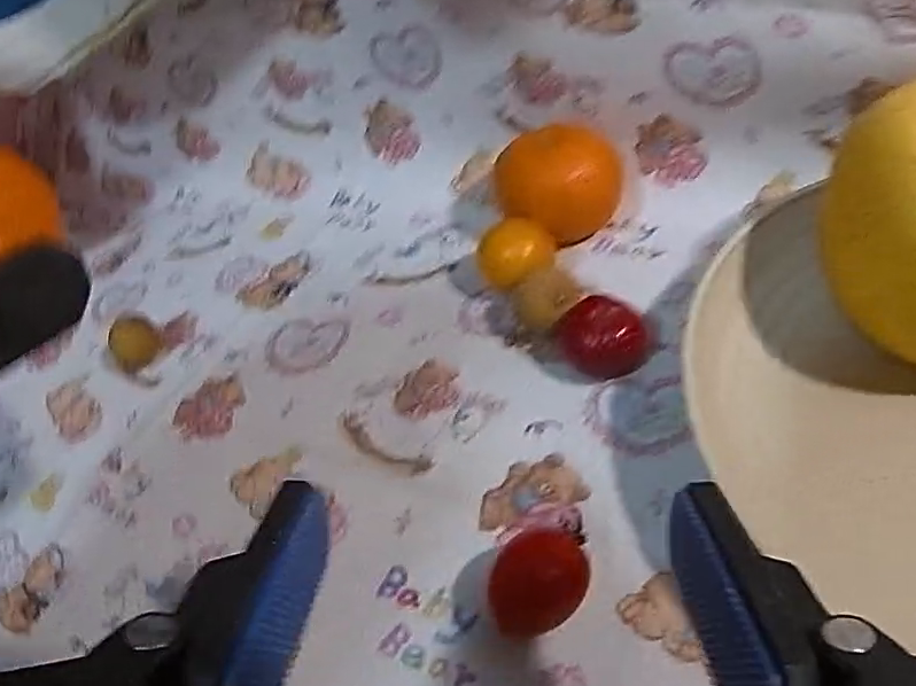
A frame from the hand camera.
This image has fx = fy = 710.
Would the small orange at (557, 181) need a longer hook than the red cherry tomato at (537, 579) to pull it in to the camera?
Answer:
Yes
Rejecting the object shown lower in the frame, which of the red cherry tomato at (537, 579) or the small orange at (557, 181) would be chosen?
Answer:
The small orange
